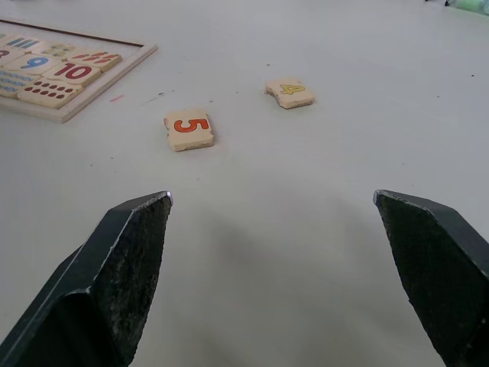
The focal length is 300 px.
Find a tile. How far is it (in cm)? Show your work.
Position in the image: (189, 126)
Endpoints: (168, 132), (210, 126)
Size in pixels = √((210 − 168)² + (132 − 126)²) = 42 px
Real size ≈ 2.6 cm
Depth = focal length × real size ÷ size in pixels = 300 × 2.6 ÷ 42 = 18.6 cm
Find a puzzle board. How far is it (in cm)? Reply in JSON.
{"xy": [63, 60], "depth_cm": 24.3}
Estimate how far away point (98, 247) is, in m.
0.062
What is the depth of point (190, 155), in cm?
17.7
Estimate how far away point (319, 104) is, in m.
0.221
